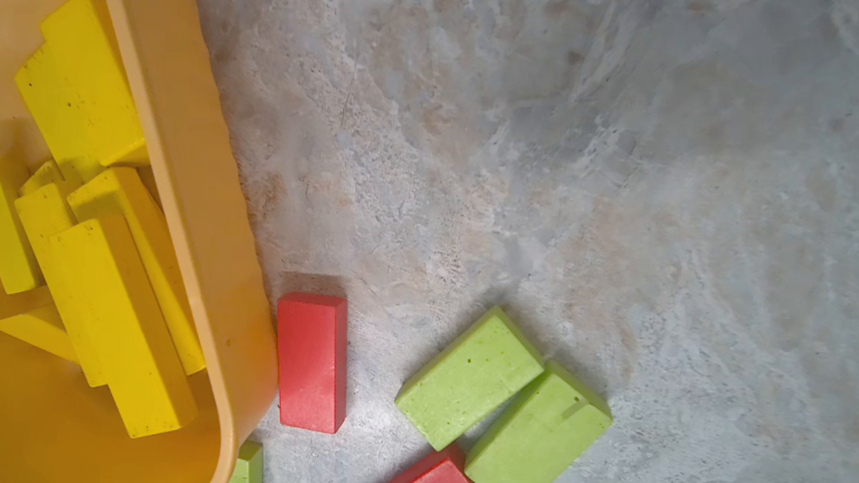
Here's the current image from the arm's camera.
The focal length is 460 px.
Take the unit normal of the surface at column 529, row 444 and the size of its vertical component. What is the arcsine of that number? 89°
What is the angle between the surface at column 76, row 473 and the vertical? 10°
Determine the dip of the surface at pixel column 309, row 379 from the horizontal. 1°
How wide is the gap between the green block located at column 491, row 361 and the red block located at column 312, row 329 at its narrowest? 27 millimeters
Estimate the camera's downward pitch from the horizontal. 76°
